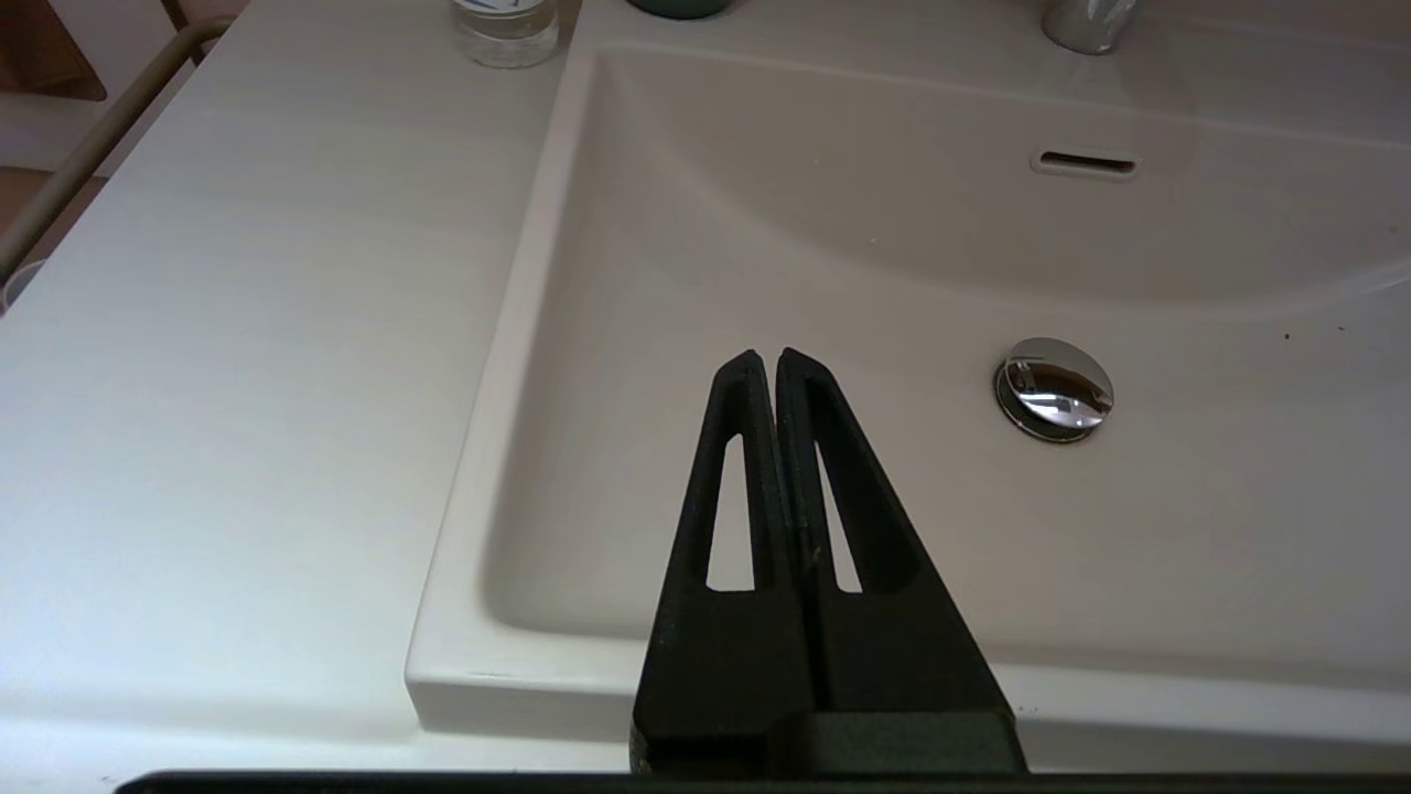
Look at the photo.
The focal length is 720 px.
**Question:** If the drain plug gets towed away from the middle of the image, which side goes first, left or right?
**Answer:** right

**Question:** Swinging the camera right or left: which one points it more away from the drain plug?
**Answer:** left

